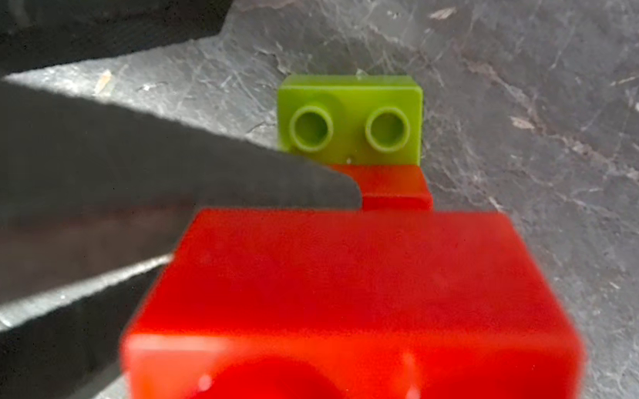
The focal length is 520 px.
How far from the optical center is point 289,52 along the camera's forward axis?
12.8 centimetres

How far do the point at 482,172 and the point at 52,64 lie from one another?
0.341 ft

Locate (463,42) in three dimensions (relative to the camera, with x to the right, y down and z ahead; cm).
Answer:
(3.6, -3.7, 12.5)

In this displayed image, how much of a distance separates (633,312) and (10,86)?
15.5 cm

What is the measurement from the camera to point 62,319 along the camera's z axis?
0.251 ft

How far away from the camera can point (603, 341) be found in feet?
0.480

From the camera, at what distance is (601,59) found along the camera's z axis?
4.89 inches

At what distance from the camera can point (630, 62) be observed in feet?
0.407

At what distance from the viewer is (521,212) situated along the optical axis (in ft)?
0.449

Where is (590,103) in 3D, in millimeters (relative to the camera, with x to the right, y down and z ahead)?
(69, -23, 128)

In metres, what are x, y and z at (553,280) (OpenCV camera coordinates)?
(0.065, 0.020, 0.142)

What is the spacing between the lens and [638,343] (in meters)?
0.146

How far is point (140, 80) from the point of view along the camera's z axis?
13.3 centimetres

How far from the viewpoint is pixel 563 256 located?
5.50 inches

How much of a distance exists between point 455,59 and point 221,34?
59mm
